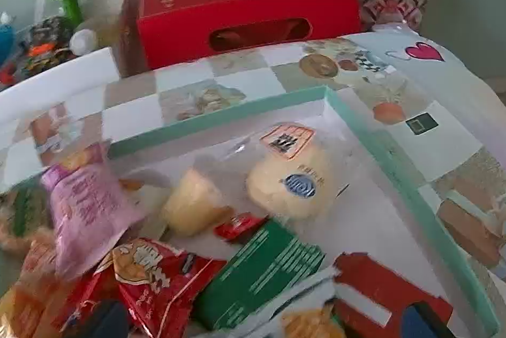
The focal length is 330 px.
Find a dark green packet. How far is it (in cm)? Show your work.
Location: (262, 278)
Edges: (196, 322), (300, 241)
Apparent size = √((300 - 196)² + (322 - 241)²) = 132 px
Actual size ≈ 7.0 cm
Depth = focal length × actual size / apparent size = 330 × 7.0 / 132 = 17.5 cm
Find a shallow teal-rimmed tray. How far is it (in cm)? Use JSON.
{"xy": [412, 211], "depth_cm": 20.1}
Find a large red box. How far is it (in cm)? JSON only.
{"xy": [245, 14], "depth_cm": 40.4}
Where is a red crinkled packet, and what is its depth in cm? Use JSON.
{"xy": [160, 287], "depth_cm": 15.4}
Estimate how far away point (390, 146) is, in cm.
25.3
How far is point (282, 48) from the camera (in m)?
0.357
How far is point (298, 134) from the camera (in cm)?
20.0
